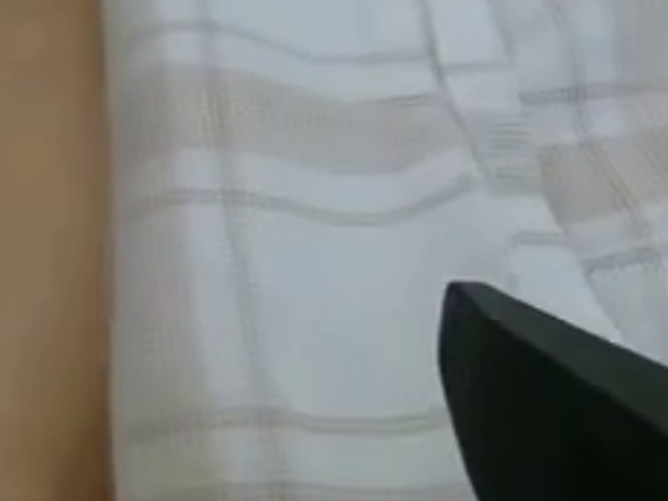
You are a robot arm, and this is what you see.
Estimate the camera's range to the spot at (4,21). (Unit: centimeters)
21.8 centimeters

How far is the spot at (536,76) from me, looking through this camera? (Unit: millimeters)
216 millimeters

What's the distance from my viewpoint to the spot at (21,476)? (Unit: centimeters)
17.0 centimeters

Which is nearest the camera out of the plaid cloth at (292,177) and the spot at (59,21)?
the plaid cloth at (292,177)

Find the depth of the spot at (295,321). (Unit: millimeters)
163 millimeters

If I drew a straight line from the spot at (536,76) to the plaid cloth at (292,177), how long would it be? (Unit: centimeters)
6.8 centimeters

